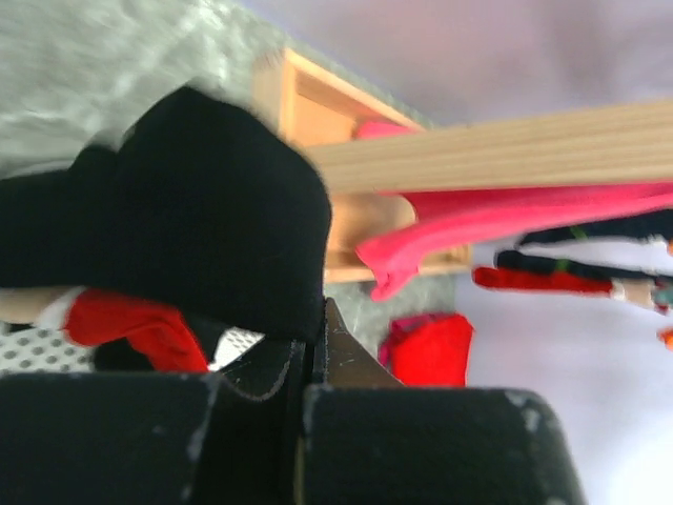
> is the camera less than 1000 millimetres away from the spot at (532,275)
Yes
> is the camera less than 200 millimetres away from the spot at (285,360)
Yes
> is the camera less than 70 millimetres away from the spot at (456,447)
Yes
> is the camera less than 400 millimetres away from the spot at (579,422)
No
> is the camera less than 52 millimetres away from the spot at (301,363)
No
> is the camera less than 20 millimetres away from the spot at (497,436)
No
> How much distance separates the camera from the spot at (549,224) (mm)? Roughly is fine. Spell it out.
Four hundred forty-seven millimetres
